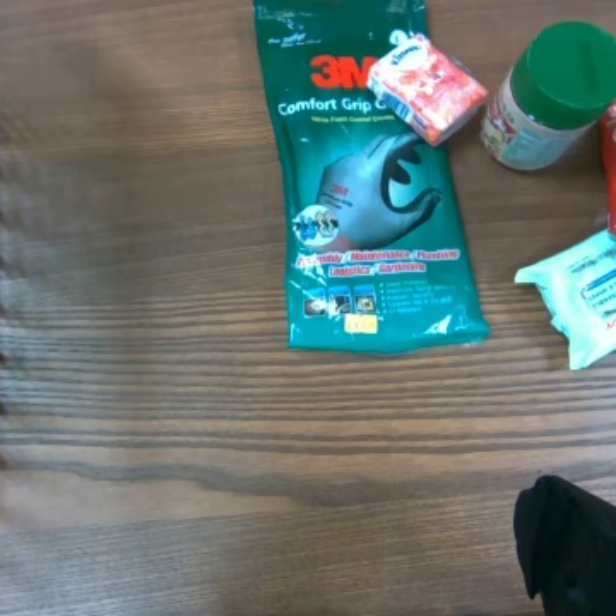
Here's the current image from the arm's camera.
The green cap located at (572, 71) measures 7.1cm across.
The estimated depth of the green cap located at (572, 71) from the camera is 34.8cm.
